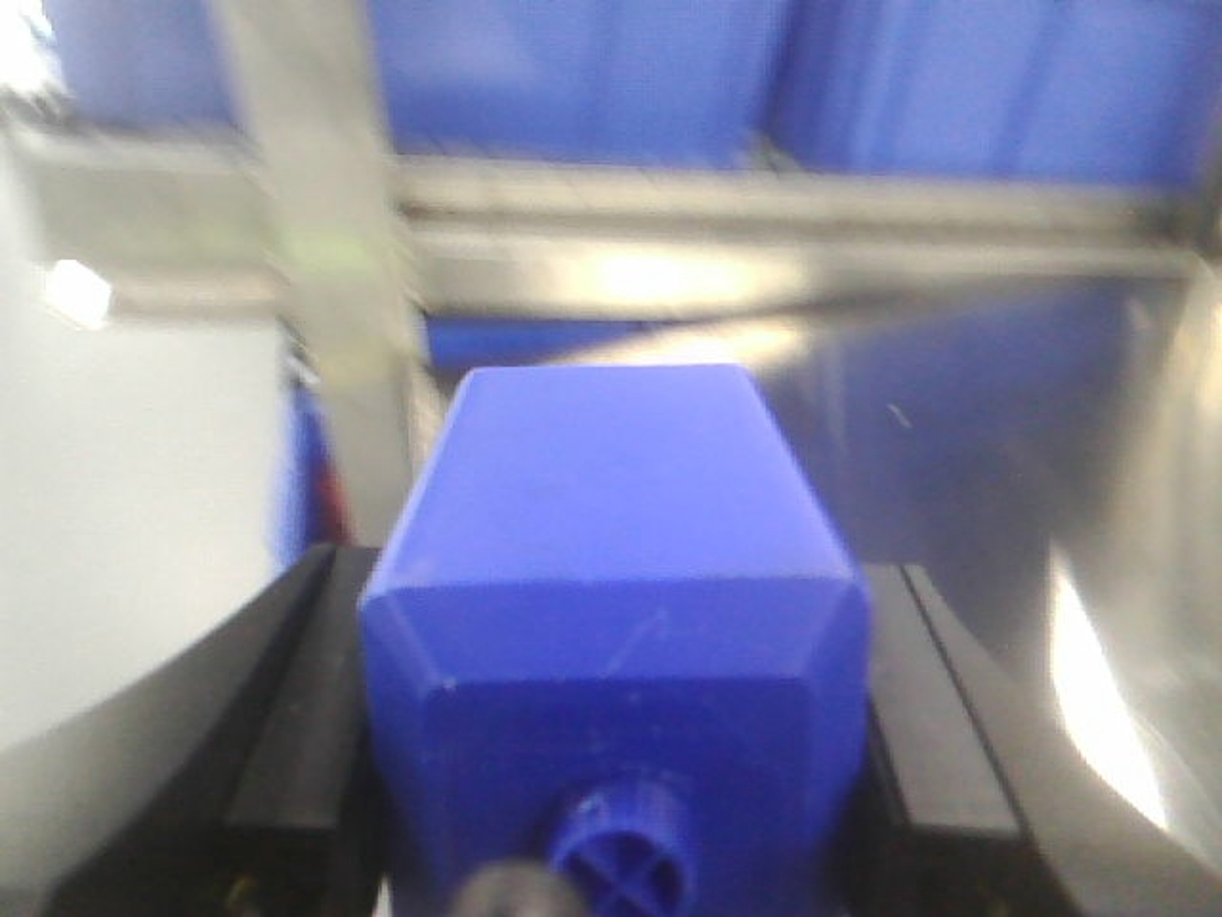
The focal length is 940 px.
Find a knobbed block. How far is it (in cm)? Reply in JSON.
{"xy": [611, 518], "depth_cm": 8.6}
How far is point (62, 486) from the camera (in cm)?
151.2
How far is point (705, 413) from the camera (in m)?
0.107
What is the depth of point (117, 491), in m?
1.498
